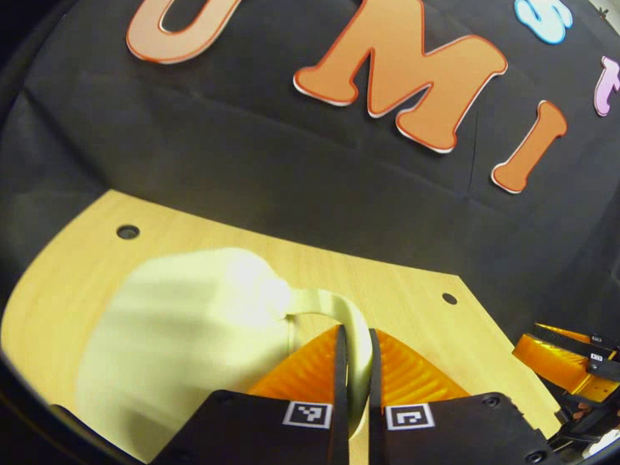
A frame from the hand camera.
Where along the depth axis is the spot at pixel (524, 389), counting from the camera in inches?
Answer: 14.1
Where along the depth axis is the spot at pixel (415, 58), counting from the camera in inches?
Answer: 14.2
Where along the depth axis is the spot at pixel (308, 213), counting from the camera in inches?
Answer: 24.7
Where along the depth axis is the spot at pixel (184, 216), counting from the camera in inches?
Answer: 25.7
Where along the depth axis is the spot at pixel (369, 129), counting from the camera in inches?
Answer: 18.8
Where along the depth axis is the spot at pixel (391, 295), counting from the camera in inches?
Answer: 24.7
